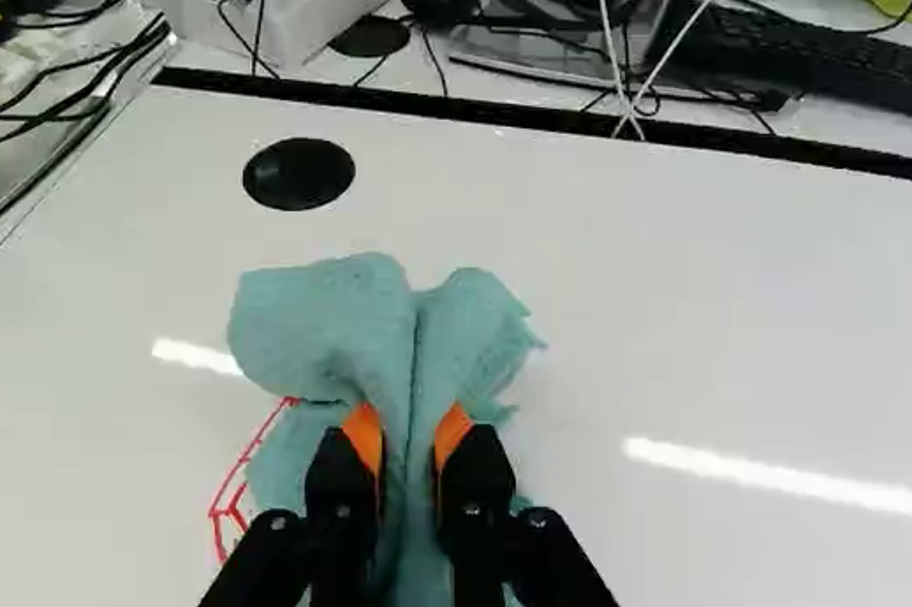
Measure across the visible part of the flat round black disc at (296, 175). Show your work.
True size: about 8.6 cm
Opposite edges: (242, 175), (354, 175)
Size in the image = 354 - 242 = 112 px
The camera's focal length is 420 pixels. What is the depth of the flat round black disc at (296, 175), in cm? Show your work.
Depth = focal length * true size / size in the image = 420 * 8.6 / 112 = 32.2 cm
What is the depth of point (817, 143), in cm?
35.9
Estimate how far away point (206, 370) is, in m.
0.235
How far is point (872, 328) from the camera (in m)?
0.262
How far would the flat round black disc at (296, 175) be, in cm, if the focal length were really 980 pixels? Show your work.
Depth = focal length * true size / size in the image = 980 * 8.6 / 112 = 75.2 cm
